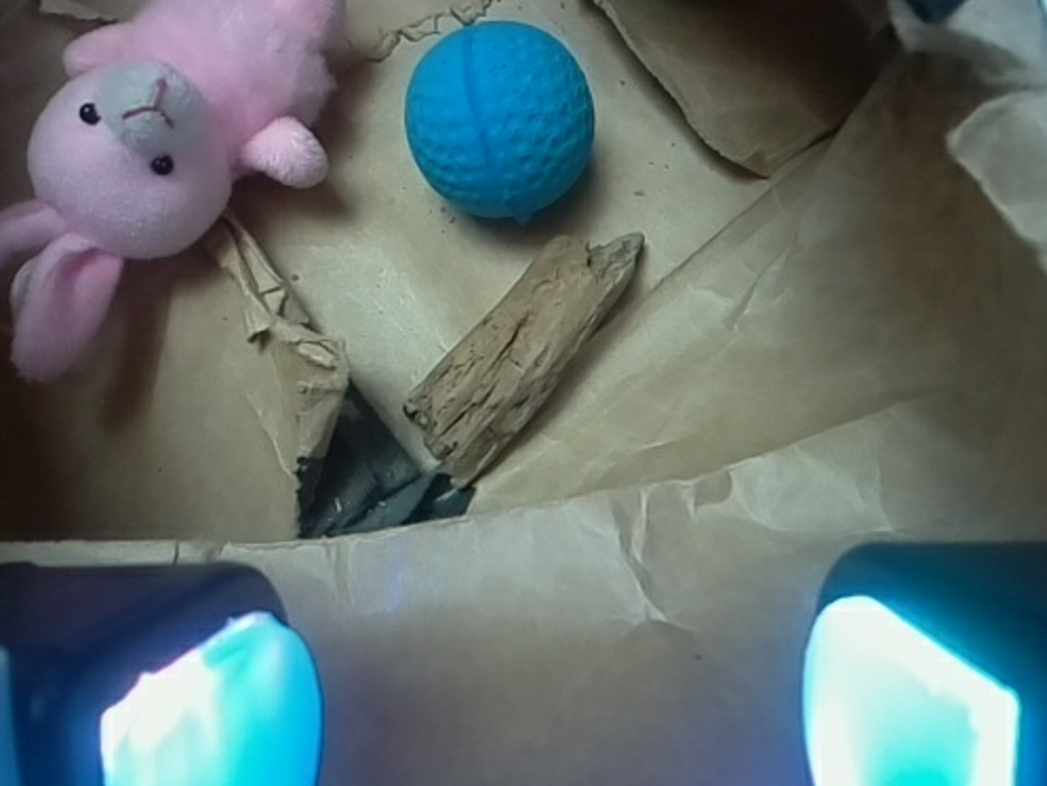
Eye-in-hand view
Horizontally in the photo, is the path from the pink bunny near [192, 95] to the blue ball near [500, 121] to the right or to the left?
right
Is the blue ball near [500, 121] too wide to fit in the gripper, which opens to 7.3 centimetres? Write 1 for yes and 0 for no.
0
